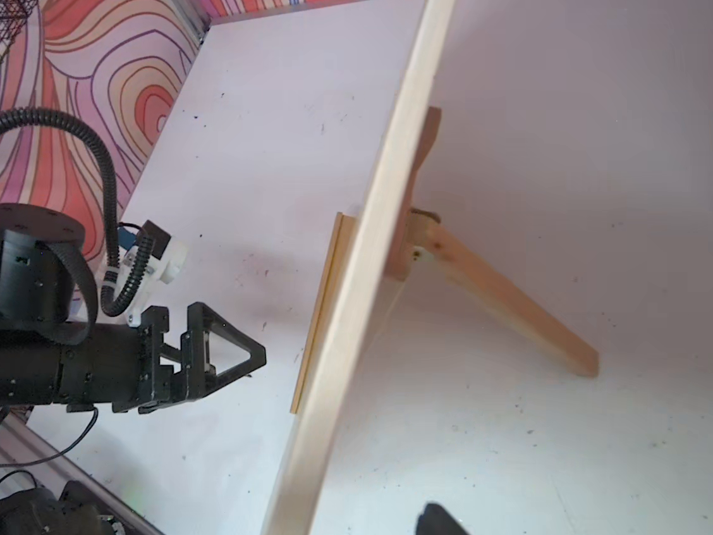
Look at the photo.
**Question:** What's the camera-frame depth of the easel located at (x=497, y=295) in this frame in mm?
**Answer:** Depth: 289 millimetres.

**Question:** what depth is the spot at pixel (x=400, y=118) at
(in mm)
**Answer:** Around 117 millimetres.

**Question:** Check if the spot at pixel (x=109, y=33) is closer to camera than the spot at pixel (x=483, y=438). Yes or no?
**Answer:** no

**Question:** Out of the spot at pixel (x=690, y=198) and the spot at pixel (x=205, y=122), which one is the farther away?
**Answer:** I'd go with the spot at pixel (x=205, y=122).

